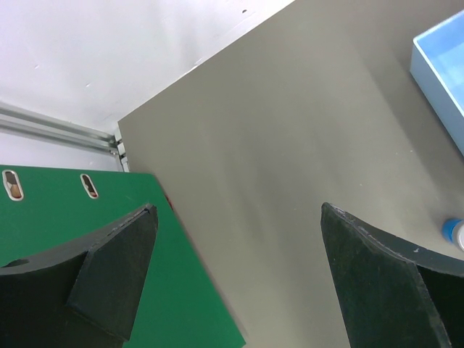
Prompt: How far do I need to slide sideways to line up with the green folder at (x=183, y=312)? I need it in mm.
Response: Left 61 millimetres.

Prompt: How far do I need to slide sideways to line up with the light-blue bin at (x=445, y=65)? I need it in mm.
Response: Right 228 millimetres.

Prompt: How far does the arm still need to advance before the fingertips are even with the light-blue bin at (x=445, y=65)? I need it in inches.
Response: 8.3 inches.

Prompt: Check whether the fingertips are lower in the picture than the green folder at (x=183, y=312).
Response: No.

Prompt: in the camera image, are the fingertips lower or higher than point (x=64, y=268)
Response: Higher.

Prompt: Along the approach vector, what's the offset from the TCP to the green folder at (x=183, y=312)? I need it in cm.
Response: 0.5 centimetres.

